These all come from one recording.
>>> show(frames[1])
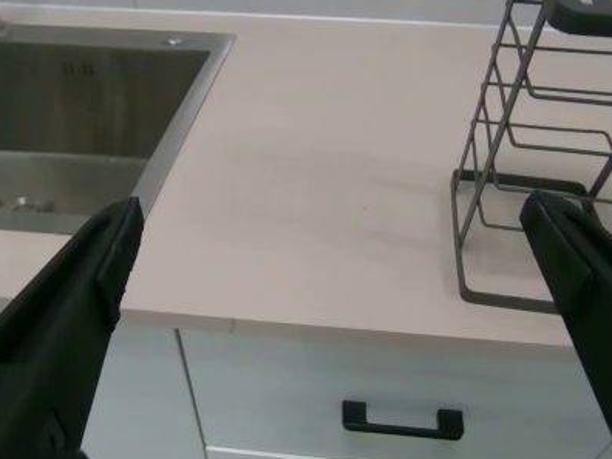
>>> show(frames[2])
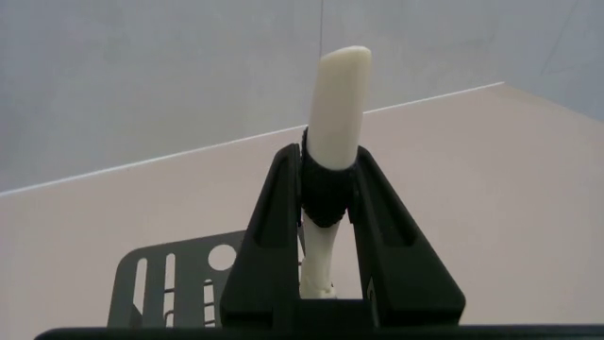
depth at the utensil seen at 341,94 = 3.2 in
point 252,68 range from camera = 18.8 in
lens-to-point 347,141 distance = 3.5 in
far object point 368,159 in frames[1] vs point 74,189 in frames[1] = point 74,189 in frames[1]
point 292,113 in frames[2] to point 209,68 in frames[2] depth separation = 4.1 in
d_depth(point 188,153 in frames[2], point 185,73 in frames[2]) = 3.0 in
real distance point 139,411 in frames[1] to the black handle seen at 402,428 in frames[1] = 8.8 in
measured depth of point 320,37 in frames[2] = 19.3 in
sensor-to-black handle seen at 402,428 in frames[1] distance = 15.8 in
